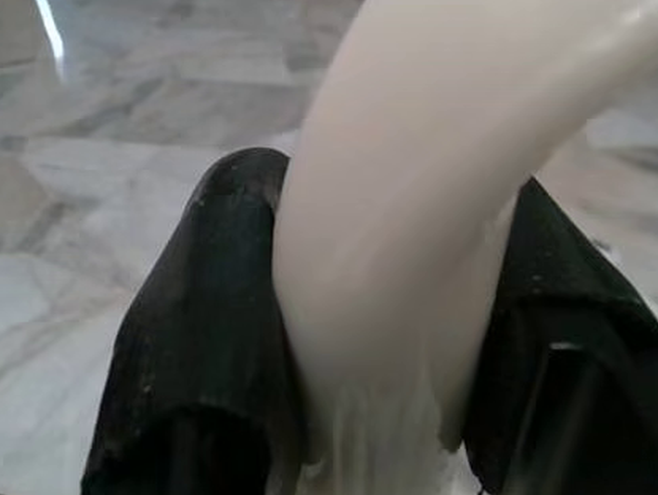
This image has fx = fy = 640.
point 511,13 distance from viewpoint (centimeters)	6.5
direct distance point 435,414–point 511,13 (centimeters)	4.2
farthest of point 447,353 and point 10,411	point 10,411
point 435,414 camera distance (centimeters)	7.0
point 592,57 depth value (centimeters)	6.3
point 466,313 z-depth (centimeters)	6.2
